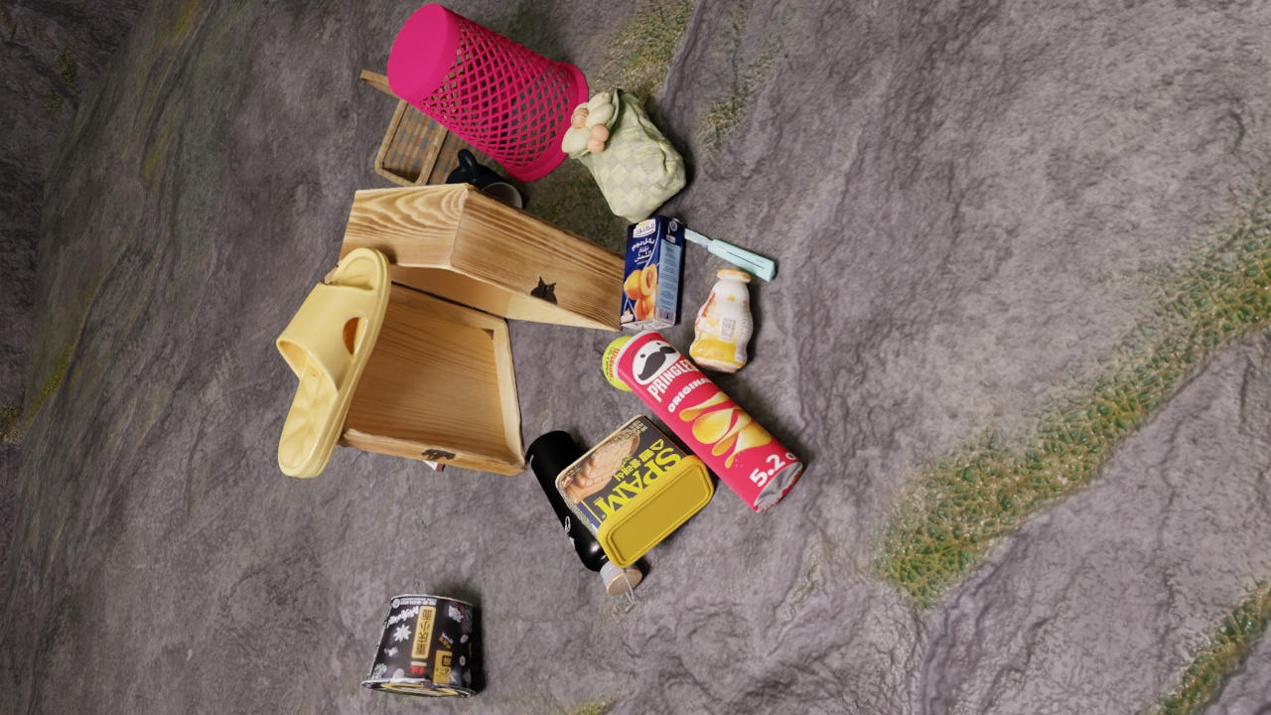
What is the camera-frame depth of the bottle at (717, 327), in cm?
98.7
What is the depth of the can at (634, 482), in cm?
98.1
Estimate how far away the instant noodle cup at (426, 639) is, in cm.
114.6
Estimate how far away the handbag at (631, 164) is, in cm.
112.2
